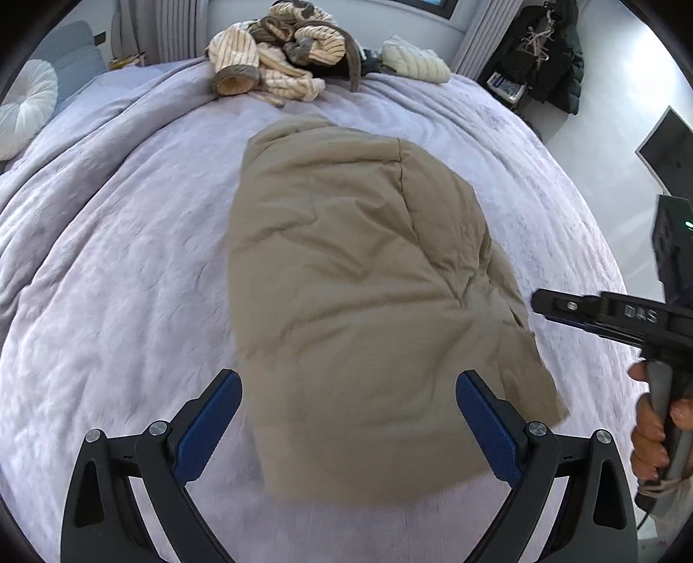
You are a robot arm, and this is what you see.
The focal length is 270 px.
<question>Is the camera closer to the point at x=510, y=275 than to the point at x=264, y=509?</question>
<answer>no</answer>
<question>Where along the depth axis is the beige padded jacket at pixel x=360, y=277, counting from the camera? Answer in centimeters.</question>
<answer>approximately 16.6cm</answer>
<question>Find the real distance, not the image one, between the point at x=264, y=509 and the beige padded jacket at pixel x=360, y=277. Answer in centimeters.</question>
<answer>approximately 22.2cm</answer>
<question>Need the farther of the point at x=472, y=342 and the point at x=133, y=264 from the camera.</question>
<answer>the point at x=133, y=264</answer>
